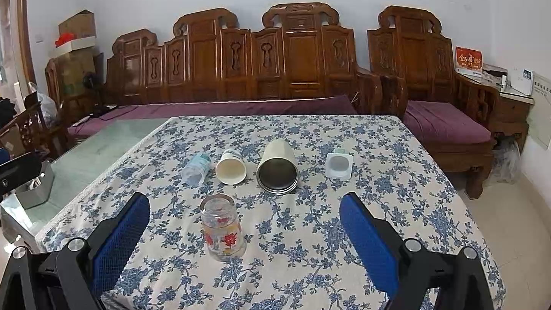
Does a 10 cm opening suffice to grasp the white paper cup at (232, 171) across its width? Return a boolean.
True

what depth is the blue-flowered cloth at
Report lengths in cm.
27.6 cm.

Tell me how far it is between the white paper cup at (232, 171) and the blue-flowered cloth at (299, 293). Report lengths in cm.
32.9 cm.

